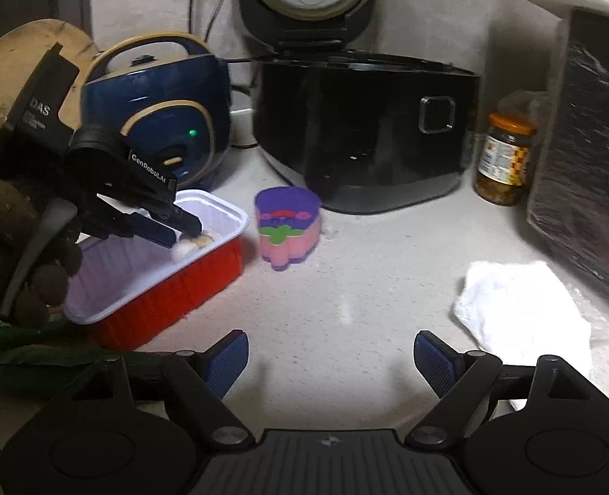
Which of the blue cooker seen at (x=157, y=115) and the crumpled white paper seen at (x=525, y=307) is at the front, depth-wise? The crumpled white paper
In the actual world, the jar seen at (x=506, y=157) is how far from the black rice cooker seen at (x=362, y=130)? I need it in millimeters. 204 mm
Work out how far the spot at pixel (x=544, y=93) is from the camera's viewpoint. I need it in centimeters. 38.0 cm
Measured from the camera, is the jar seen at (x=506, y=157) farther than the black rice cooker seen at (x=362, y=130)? Yes
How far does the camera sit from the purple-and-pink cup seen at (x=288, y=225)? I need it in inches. 12.4 in
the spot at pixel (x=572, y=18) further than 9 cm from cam Yes
